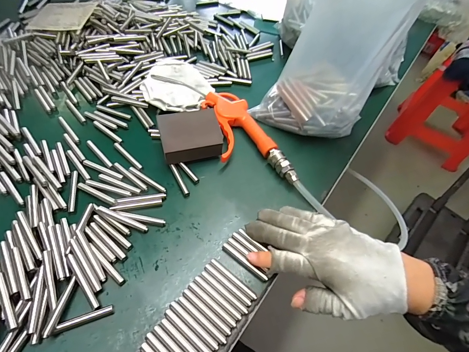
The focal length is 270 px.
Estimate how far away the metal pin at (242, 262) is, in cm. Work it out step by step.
Endpoints: (222, 245), (268, 279)
Actual size ≈ 6.1 cm
Size in the image = √((268 − 222)² + (279 − 245)²) = 57 px
Depth = focal length × actual size / size in the image = 270 × 6.1 / 57 = 28.9 cm
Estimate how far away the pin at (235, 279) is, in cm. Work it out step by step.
Endpoints: (211, 260), (256, 299)
Actual size ≈ 6.1 cm
Size in the image = √((256 − 211)² + (299 − 260)²) = 60 px
Depth = focal length × actual size / size in the image = 270 × 6.1 / 60 = 27.4 cm
